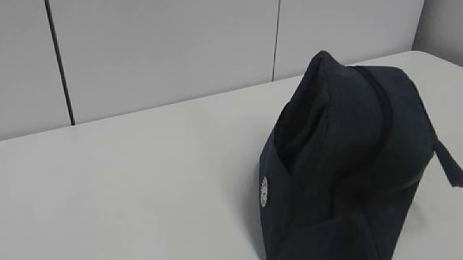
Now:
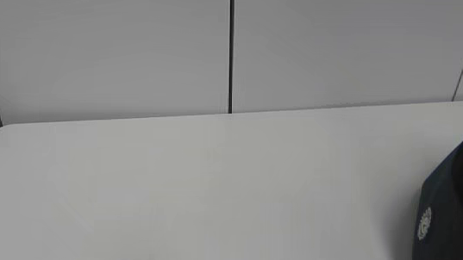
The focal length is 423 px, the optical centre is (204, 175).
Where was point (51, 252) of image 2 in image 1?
out of view
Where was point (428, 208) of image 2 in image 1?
[264, 178]
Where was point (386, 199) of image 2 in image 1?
[233, 178]
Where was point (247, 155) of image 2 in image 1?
[99, 164]
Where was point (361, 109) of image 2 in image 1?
[198, 101]
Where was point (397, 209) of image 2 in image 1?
[244, 185]
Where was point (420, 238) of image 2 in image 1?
[263, 205]
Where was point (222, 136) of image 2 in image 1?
[69, 150]
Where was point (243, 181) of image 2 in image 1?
[100, 190]
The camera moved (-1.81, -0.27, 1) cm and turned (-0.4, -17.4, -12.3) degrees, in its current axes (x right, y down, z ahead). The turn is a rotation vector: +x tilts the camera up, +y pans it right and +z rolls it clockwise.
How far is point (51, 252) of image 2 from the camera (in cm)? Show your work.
Match in image 1: out of view, so can't triangulate
Depth by eye ~ 46.9 cm
